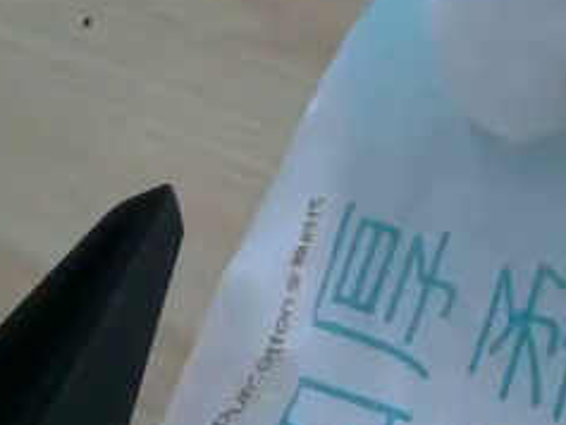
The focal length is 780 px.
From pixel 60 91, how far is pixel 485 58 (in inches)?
5.61

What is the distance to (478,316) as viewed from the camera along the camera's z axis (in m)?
0.124

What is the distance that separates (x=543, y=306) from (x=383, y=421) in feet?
0.104

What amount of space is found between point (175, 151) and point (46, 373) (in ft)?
0.451

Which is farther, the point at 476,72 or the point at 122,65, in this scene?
the point at 122,65

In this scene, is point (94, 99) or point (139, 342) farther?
point (94, 99)

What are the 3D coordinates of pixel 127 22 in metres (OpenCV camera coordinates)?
(-0.044, -0.055, 0.242)

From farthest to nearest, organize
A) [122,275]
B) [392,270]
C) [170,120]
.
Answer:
[170,120], [392,270], [122,275]

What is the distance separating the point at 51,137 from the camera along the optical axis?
23.8cm

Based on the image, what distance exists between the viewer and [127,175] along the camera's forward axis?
8.82 inches

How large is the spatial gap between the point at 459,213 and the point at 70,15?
0.161 m

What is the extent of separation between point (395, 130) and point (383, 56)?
1.7cm

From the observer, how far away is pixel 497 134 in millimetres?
134

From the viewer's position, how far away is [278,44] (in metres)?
0.222

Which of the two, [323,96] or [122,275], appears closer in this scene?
[122,275]

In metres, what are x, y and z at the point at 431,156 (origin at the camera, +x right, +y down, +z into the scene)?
(0.026, -0.010, 0.137)

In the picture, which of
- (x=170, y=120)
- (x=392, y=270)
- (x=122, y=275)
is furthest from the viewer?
(x=170, y=120)

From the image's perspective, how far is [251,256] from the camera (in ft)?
0.492

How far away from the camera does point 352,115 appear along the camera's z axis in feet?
0.484

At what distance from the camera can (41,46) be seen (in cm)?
25.0

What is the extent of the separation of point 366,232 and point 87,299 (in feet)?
0.174

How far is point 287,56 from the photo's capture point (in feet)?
0.721

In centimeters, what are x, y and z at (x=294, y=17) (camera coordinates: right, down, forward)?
(0.4, -5.4, 22.3)
